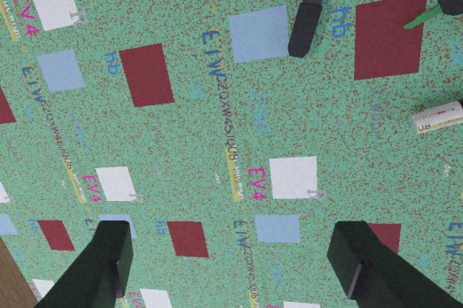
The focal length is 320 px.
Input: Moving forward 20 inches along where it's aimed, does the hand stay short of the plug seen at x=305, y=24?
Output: No
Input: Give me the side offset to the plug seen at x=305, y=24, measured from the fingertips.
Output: Looks like 3.1 inches right.
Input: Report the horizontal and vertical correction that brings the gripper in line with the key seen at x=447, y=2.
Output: Adjust 6.7 inches right and 1.9 inches up.
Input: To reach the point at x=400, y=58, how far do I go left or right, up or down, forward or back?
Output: Should be 6.1 inches right, 0.3 inches up and 8.0 inches forward.
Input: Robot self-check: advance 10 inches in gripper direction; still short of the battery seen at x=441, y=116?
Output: No
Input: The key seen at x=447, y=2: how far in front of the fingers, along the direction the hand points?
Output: 7.7 inches along the approach axis.
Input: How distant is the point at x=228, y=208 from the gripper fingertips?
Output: I'd put it at 11.5 inches.
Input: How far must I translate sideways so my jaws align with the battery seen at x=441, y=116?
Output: Approximately 7.3 inches right.
